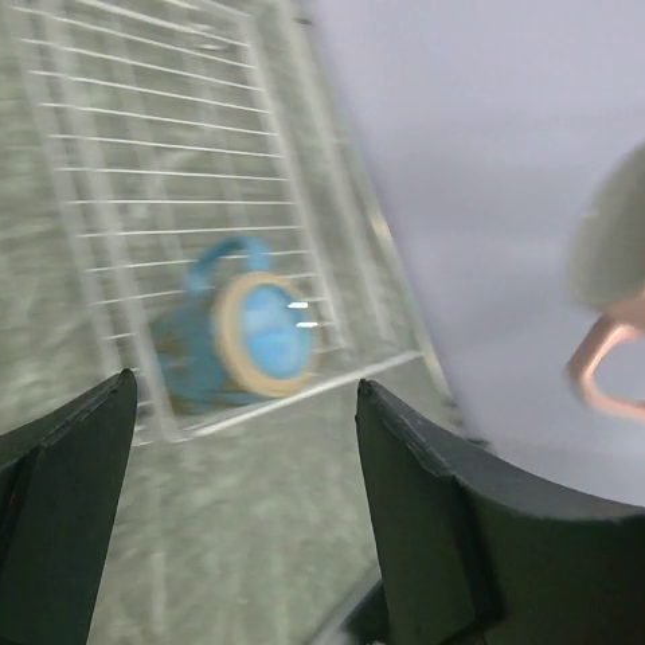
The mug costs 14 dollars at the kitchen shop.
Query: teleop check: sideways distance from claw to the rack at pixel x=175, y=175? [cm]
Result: Left: 9.0 cm
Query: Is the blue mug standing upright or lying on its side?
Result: lying on its side
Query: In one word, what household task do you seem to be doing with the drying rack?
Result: Dishwashing
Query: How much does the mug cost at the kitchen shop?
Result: The mug costs 14 dollars.
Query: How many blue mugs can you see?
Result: One
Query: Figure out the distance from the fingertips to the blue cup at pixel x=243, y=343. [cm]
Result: About 17.0 cm
